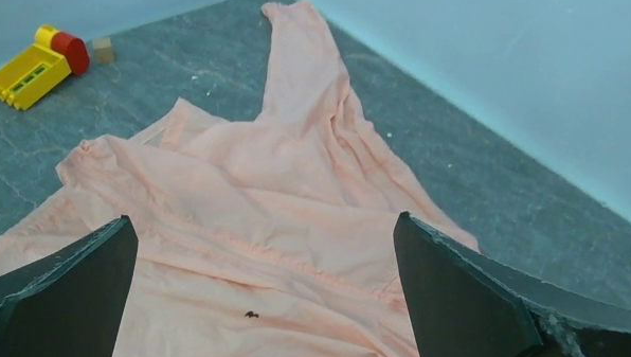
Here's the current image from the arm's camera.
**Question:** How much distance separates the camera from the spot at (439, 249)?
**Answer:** The range from the camera to the spot at (439, 249) is 117 millimeters.

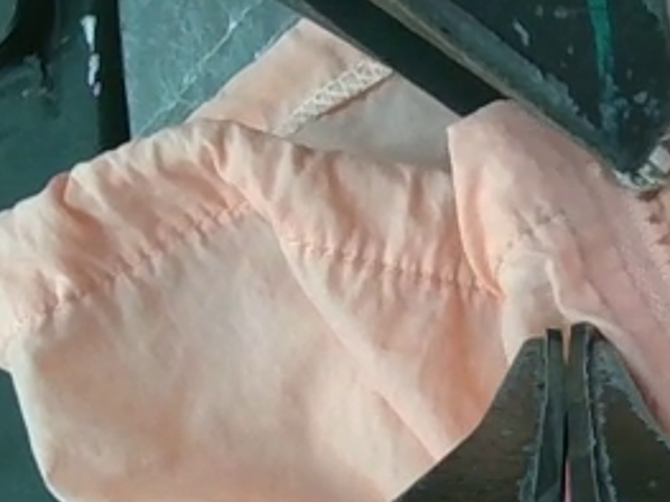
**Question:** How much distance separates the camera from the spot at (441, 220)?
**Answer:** The range from the camera to the spot at (441, 220) is 166 millimeters.

